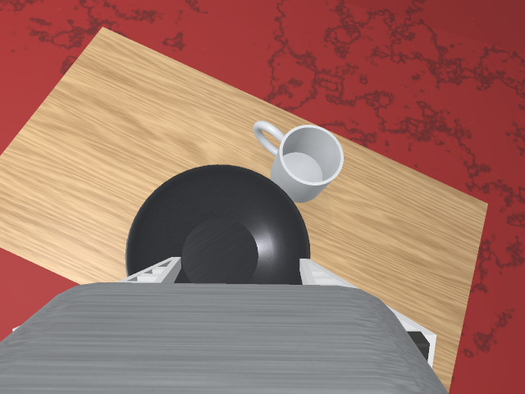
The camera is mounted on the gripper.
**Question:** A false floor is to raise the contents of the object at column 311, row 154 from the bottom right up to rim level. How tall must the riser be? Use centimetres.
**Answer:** 6.5 centimeters

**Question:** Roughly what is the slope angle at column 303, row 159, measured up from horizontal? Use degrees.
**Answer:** 0 degrees

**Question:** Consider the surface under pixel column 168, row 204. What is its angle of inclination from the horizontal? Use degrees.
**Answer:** 40 degrees

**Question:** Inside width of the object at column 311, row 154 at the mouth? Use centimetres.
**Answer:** 6.6 centimeters

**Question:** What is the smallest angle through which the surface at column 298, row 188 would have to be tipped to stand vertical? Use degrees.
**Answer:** 1 degree

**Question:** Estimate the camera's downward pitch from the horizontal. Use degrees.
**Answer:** 71 degrees

